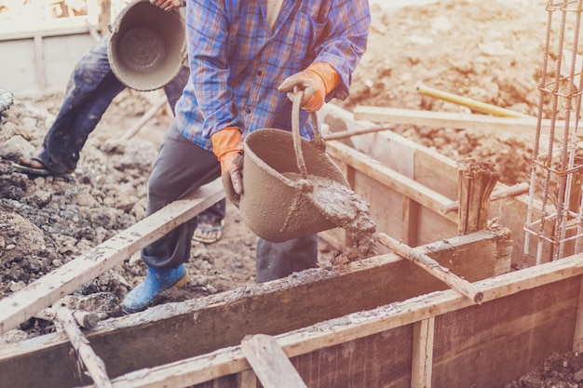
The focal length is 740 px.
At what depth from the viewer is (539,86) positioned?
11.4 feet

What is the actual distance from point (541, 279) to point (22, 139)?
3797mm

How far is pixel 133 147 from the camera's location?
6.45 meters

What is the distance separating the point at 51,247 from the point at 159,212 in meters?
0.79

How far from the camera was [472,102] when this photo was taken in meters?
5.30

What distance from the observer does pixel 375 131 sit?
537cm

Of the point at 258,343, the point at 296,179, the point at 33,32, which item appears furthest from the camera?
the point at 33,32

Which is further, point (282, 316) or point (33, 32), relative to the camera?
point (33, 32)

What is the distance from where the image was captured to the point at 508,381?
3.38m

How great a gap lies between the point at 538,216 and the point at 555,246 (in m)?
0.46

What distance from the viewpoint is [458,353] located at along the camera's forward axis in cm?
317

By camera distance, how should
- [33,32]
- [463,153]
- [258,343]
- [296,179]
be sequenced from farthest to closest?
1. [33,32]
2. [463,153]
3. [296,179]
4. [258,343]

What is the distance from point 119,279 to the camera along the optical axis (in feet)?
14.1

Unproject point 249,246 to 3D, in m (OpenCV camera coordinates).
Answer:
(-0.32, 0.39, 5.57)

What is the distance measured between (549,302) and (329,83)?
1414mm

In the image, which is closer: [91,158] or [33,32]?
[91,158]

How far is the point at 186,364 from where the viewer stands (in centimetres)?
257

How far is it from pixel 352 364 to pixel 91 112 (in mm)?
2878

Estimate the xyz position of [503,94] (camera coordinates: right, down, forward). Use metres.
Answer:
(1.86, -0.87, 6.47)

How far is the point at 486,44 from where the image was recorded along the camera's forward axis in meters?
7.18

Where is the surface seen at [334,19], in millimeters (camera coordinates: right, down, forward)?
(209, -844, 3559)

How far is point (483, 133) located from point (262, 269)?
104 inches
